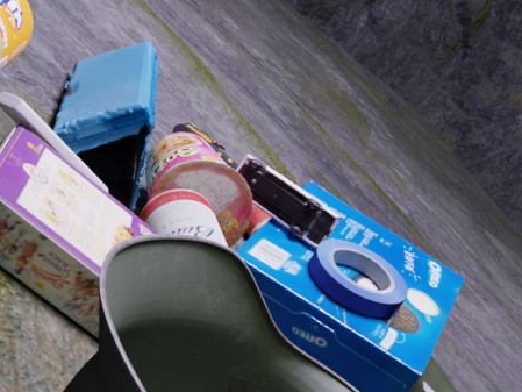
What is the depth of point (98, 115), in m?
0.994
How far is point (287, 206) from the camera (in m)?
0.999
